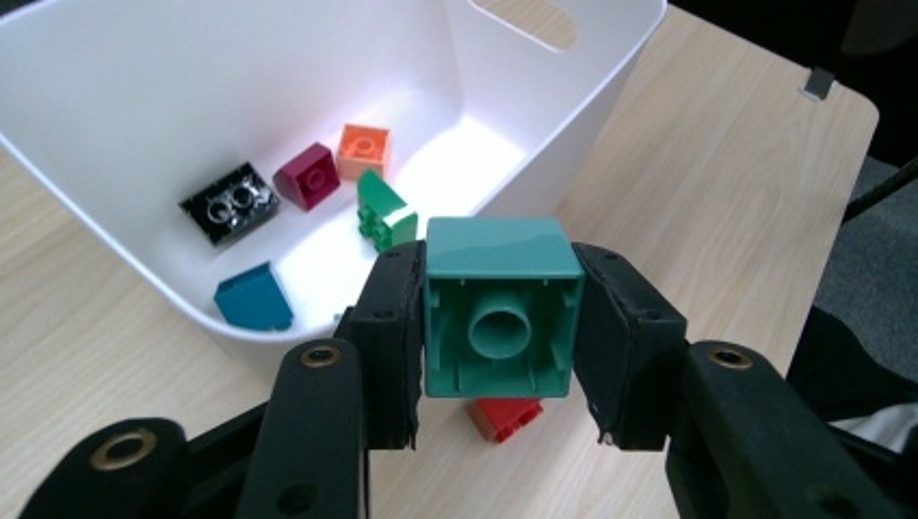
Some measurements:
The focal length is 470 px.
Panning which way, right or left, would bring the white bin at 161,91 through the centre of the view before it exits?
left
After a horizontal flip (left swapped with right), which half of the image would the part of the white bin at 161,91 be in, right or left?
right
